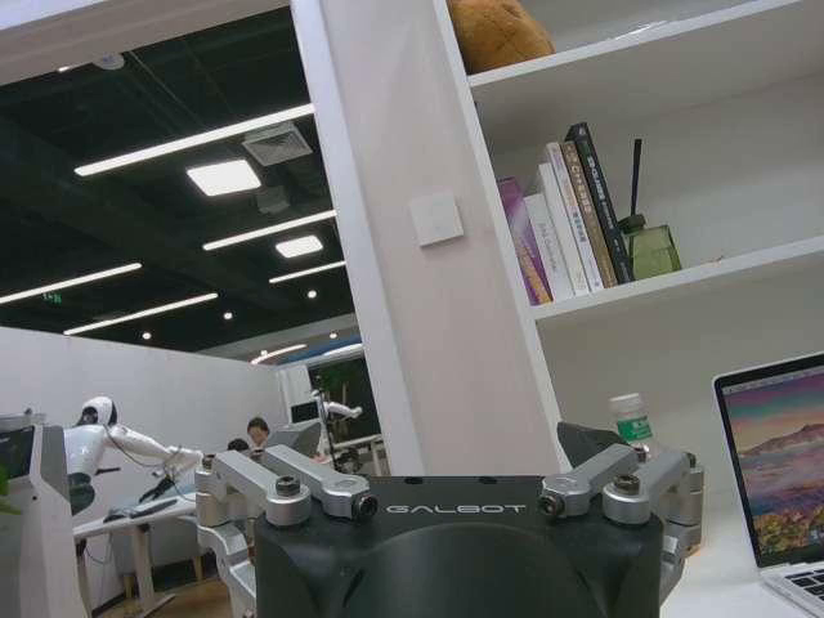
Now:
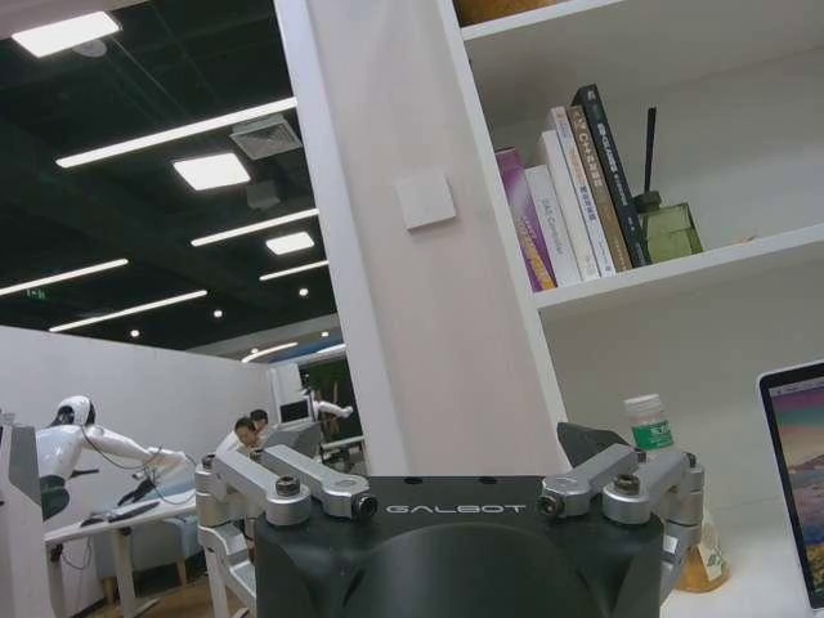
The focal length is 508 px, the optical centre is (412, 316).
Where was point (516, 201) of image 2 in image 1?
[516, 225]
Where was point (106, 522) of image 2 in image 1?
[127, 518]
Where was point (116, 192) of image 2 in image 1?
[131, 198]
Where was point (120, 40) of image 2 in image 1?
[138, 54]
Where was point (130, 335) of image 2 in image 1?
[142, 337]
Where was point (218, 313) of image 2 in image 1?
[228, 315]
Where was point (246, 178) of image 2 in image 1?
[257, 184]
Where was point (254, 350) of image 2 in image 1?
[263, 352]
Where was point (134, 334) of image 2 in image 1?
[146, 336]
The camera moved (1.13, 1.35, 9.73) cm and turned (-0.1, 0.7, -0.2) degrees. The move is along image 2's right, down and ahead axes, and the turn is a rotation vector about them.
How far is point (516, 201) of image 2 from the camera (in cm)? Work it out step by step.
Match in image 1: (516, 225)
Lens distortion: small
With the camera's turn undone = (516, 225) rotated by (0.1, -0.7, 0.2) degrees = (510, 225)
Parallax in y = 225 − 201 = 24 px
Pixels from centre = 225 − 316 = -91 px
Depth = (focal length × move down − pixels from centre × move ahead) / parallax = (508 × 1.35 − (-91) × 9.73) / 24 = (685.8 − (-885.43)) / 24 = 1571.23 / 24 = 65.5 cm
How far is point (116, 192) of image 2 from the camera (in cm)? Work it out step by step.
Match in image 1: (131, 198)
Lens distortion: small
With the camera's turn undone = (131, 198) rotated by (0.1, -0.7, 0.2) degrees = (123, 195)
Parallax in x = 123 − 116 = 7 px, too small to triangulate
Depth ≈ 498.8 cm
